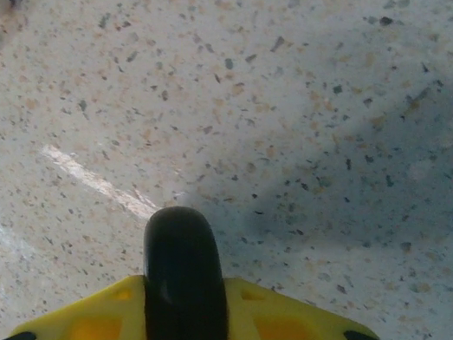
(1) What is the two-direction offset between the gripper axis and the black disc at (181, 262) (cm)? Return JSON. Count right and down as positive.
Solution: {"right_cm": -0.2, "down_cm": -1.7}
